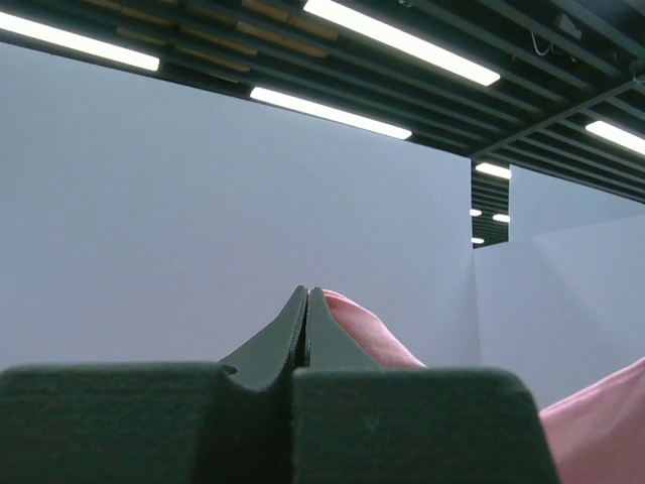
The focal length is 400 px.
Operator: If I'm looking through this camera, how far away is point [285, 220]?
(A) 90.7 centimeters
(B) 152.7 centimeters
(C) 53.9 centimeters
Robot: A
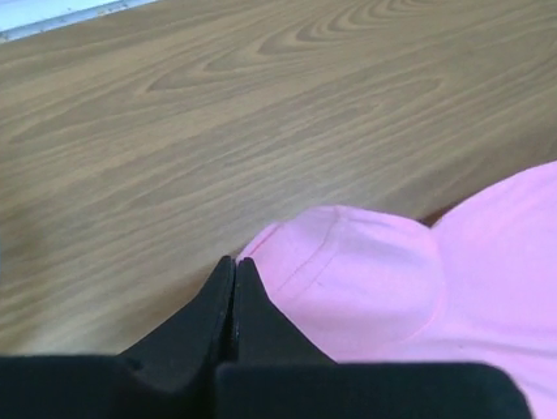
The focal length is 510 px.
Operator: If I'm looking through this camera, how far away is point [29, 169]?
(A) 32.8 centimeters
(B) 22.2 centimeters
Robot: A
